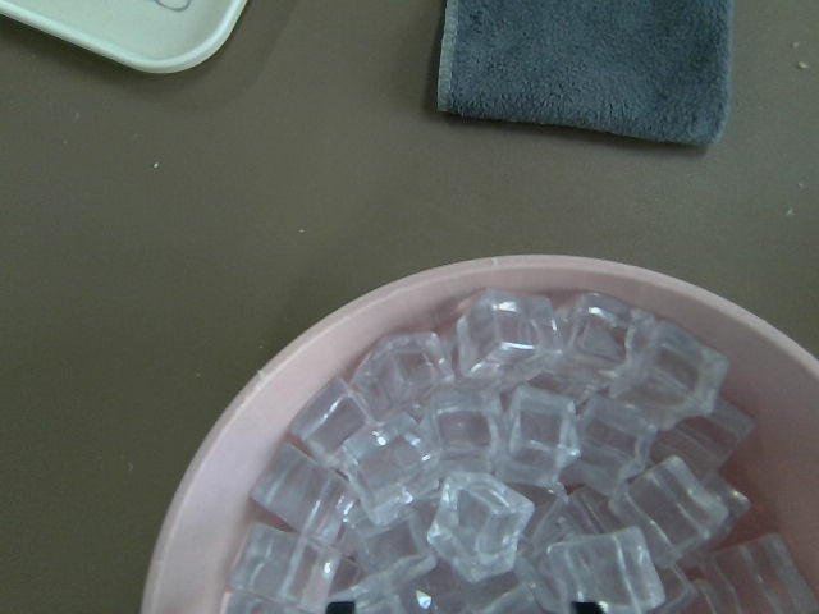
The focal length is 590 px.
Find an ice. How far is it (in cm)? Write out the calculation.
Position in the image: (481, 517)
Edges: (461, 574), (495, 478)
Apparent size = sqrt((495 - 461)^2 + (574 - 478)^2) = 102 px
True size ≈ 3.3 cm
Distance from the camera = focal length * true size / apparent size = 590 * 3.3 / 102 = 19.1 cm
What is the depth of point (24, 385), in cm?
26.1
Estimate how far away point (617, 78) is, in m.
0.255
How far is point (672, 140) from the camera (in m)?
0.254
